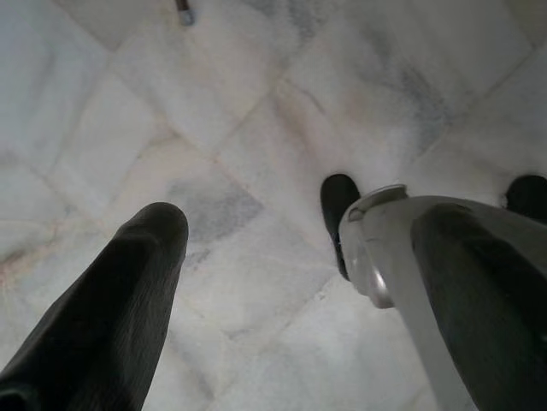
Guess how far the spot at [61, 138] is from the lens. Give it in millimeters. 657 millimeters.
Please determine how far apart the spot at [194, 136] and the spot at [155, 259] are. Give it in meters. 0.584 meters.
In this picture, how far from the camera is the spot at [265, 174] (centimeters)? 62.5 centimeters.
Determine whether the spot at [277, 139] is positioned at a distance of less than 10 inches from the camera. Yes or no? No.
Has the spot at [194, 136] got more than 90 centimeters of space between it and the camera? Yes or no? No.
